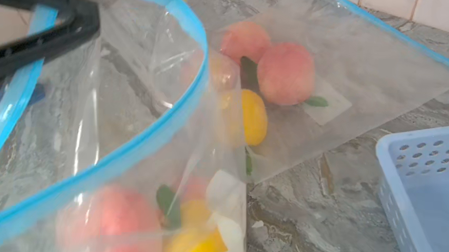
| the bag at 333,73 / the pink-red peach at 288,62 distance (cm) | 9.5 |
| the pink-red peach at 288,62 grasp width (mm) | 71 |
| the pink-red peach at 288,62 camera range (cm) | 44.7 |
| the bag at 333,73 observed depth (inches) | 19.6 |
